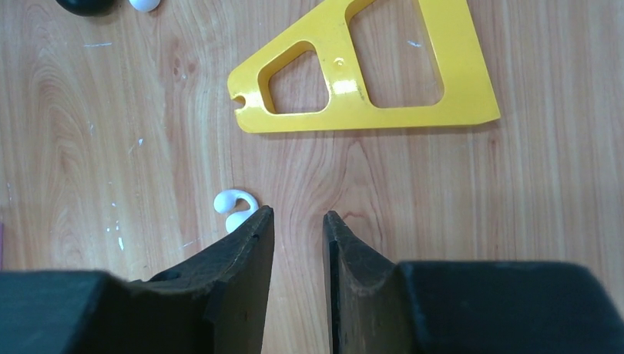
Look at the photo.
Between the spot at pixel (76, 345) and the spot at pixel (388, 54), the lens is nearest to the spot at pixel (76, 345).
Relative to the camera, the spot at pixel (440, 324) sits at a depth of 3cm.
The direct distance between the spot at pixel (298, 268) and the spot at pixel (440, 324) works out to 17cm.
The spot at pixel (53, 60) appears at a camera distance of 22cm.
Relative to the camera, the spot at pixel (199, 10) sits at a depth of 20cm.
